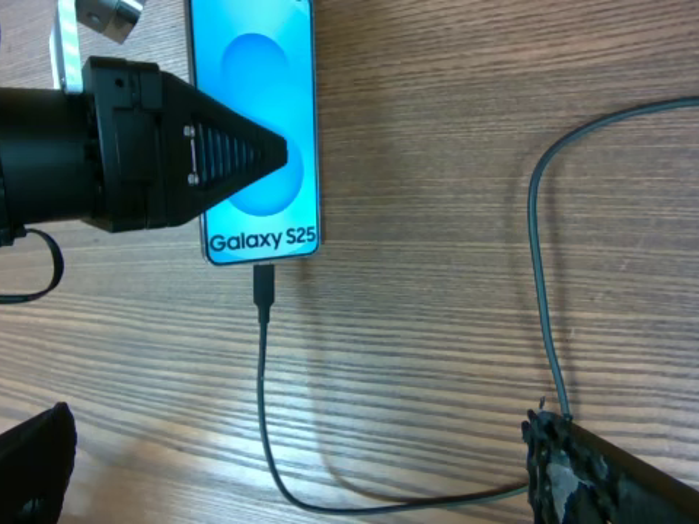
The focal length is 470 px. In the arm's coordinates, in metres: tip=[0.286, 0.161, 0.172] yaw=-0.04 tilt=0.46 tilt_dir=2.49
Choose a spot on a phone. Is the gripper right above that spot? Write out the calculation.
Phone: at (251, 35)
Where the gripper would land: (428, 271)
Offset right in the picture ≈ -0.089 m
Offset up in the picture ≈ 0.123 m
Picture right, in the arm's axes = (cos(yaw), sin(yaw)) = (cos(-0.04), sin(-0.04)) = (0.999, -0.040)
Picture up, in the arm's axes = (-sin(yaw), cos(yaw)) = (0.040, 0.999)
Move = offset right × picture right + offset up × picture up = -0.089 × (0.999, -0.040) + 0.123 × (0.040, 0.999) = (-0.084, 0.126) m
New position = tip + move = (0.286, 0.161) + (-0.084, 0.126) = (0.202, 0.287) m
Length of the move = √((-0.084)² + 0.126²) = 0.151 m
Lined up (within 0.02 m)? 0.151 ≥ 0.02, so no
